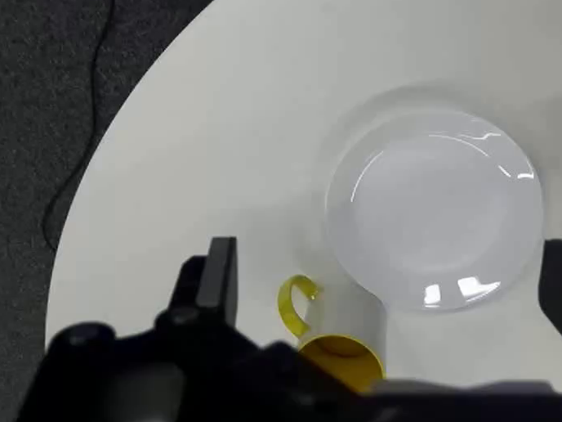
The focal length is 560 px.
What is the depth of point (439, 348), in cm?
55.5
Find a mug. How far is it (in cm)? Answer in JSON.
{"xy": [341, 351], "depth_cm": 56.9}
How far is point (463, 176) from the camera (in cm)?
49.8
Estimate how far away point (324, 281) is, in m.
0.558
